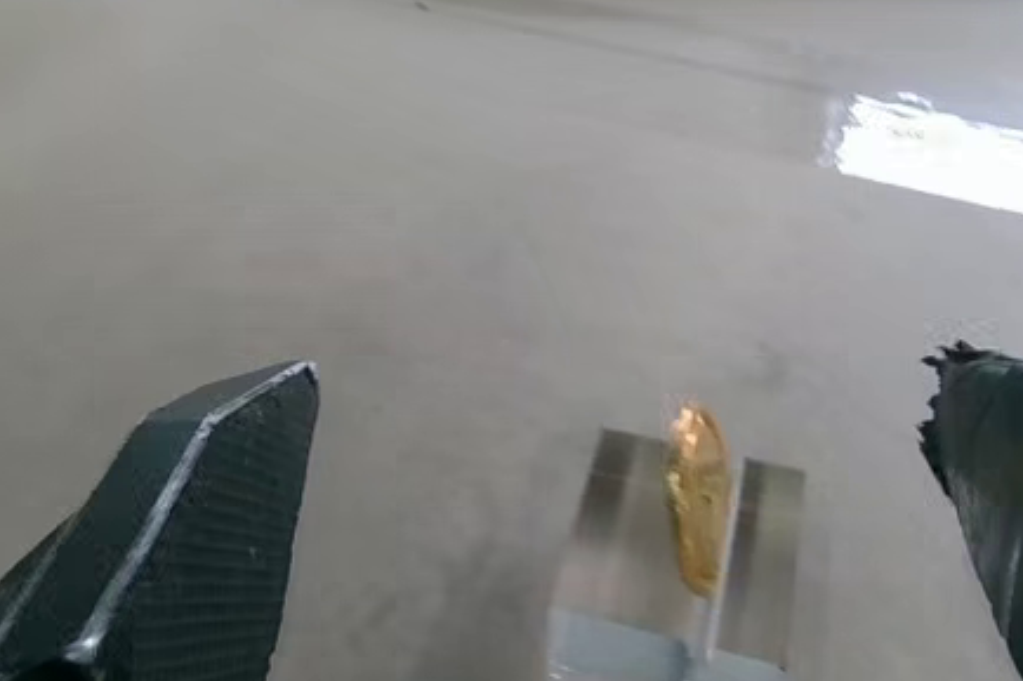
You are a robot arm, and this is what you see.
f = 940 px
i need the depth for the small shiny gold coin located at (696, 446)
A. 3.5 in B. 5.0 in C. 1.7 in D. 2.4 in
B

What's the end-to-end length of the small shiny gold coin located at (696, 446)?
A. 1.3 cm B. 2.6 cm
B

